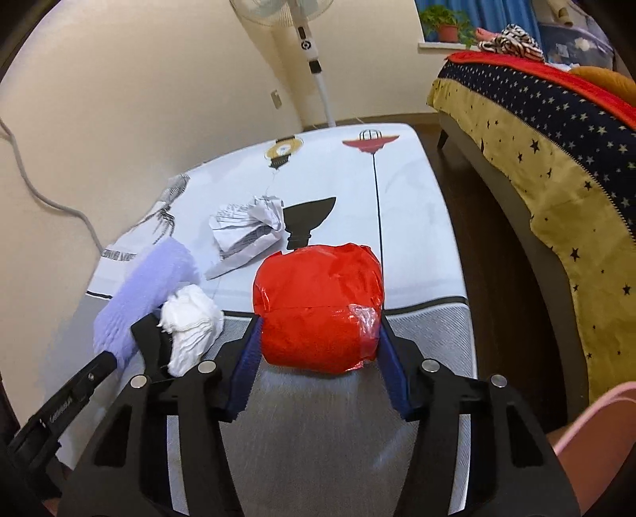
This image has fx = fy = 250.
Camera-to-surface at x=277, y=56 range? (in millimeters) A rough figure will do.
942 mm

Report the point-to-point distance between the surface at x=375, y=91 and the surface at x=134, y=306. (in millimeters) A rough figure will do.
1395 mm

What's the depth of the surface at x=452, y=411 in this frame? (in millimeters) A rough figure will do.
51 mm

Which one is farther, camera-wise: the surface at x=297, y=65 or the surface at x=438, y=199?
the surface at x=297, y=65

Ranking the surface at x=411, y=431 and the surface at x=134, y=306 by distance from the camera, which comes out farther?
the surface at x=134, y=306

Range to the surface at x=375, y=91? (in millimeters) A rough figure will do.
1065 mm

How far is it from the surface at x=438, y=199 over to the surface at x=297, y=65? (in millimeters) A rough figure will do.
1308 mm

